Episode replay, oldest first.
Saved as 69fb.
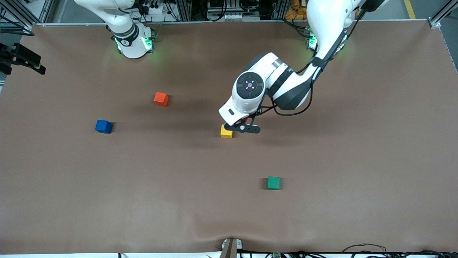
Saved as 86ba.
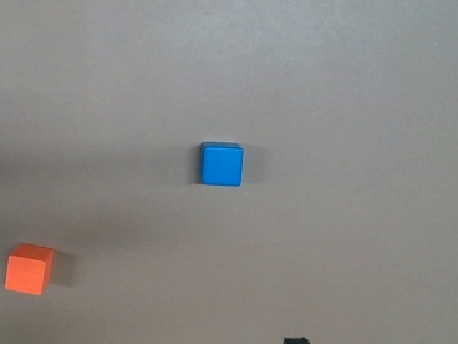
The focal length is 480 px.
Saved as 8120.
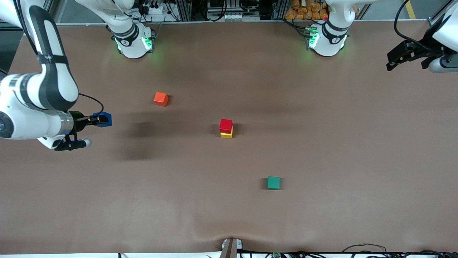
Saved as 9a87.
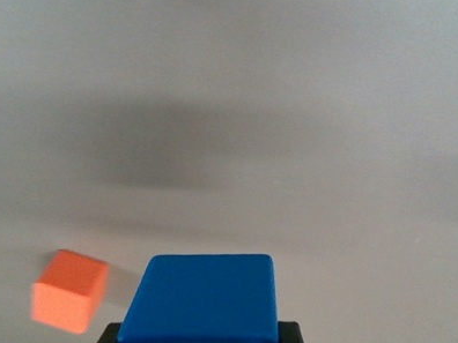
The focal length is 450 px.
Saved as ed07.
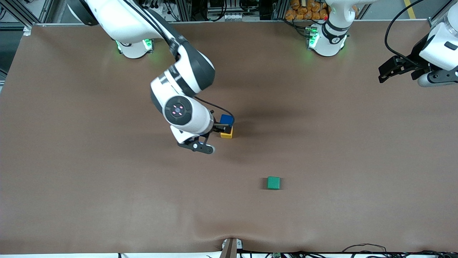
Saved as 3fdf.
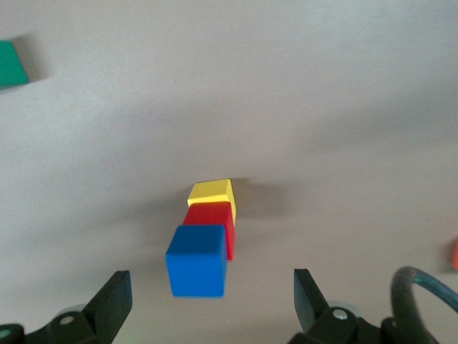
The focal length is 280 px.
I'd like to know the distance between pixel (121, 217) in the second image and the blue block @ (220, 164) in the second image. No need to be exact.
165mm
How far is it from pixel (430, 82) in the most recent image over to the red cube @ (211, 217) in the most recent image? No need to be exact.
288mm
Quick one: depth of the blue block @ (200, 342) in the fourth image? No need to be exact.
131mm
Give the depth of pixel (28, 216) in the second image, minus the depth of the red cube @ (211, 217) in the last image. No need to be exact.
347mm
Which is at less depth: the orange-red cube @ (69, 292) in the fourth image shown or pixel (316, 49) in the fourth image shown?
Pixel (316, 49) in the fourth image shown
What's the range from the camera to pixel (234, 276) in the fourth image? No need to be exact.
160mm
